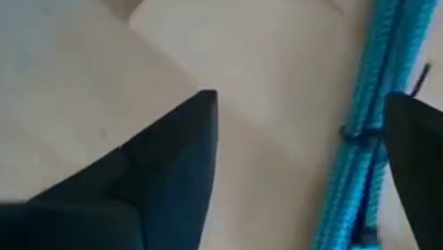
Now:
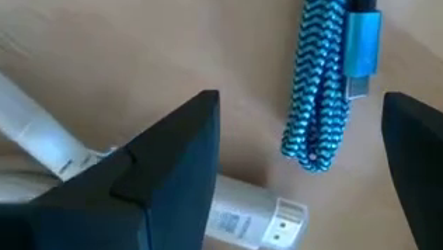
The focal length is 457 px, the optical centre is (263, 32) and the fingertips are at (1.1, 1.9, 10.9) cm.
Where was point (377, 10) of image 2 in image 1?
[378, 244]
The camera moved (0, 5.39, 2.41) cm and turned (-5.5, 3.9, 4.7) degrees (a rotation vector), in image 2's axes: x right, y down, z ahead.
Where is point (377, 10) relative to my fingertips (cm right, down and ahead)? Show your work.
Same point in image 1: (378, 244)
Lens distortion: small
Without the rotation = (378, 244) rotated by (5.5, -3.9, -4.7) degrees = (356, 182)
Disparity in y = 182 - 10 = 172 px
Pixels from centre = 182 - 32 = 150 px
Depth = (focal length * move down - pixels from centre * move ahead) / disparity = (457 * 5.39 - 150 * 2.41) / 172 = (2463.23 - 361.5) / 172 = 2101.73 / 172 = 12.2 cm
Right of the camera = (x - centre x) * depth / focal length = (377 - 263) * 12.2 / 457 = 3.0 cm
Down from the camera = (y - centre y) * depth / focal length = (10 - 32) * 12.2 / 457 = -0.6 cm
Offset = (right, down, depth) - fingertips = (3.0, -0.6, 12.2) - (1.1, 1.9, 10.9) = (1.9, -2.5, 1.3) cm
Would the fingertips close on that exact spot? no
